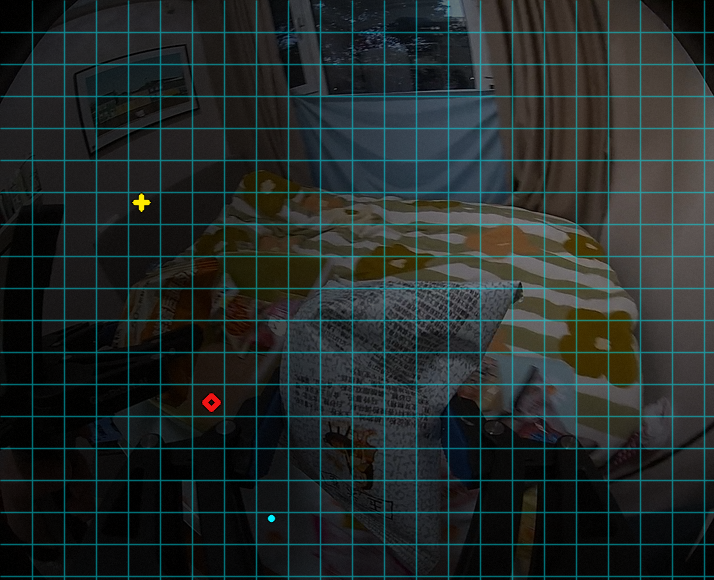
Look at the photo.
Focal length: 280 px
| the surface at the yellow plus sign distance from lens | 39.0 inches |
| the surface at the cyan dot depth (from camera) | 9.7 inches |
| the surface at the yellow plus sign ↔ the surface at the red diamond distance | 49.0 inches |
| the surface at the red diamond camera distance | 15.0 inches |
